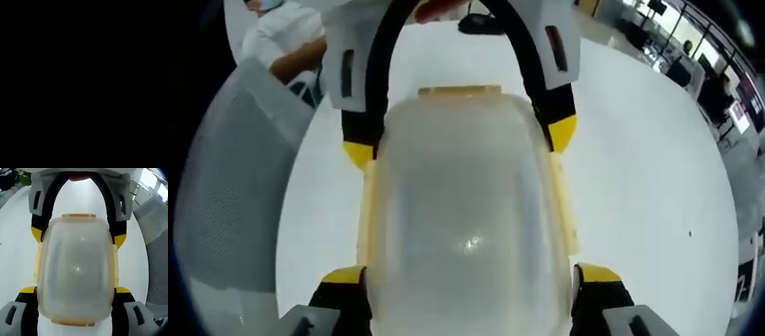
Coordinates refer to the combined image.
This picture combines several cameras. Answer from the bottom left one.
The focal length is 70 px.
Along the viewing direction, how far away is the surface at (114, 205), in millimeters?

Roughly 65 millimeters.

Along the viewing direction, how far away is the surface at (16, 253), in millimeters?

Roughly 164 millimeters.

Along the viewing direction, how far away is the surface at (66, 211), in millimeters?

Roughly 220 millimeters.

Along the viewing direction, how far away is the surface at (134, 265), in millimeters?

Roughly 172 millimeters.

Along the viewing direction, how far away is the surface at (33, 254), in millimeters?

Roughly 167 millimeters.

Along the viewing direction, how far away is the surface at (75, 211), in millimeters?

Roughly 221 millimeters.

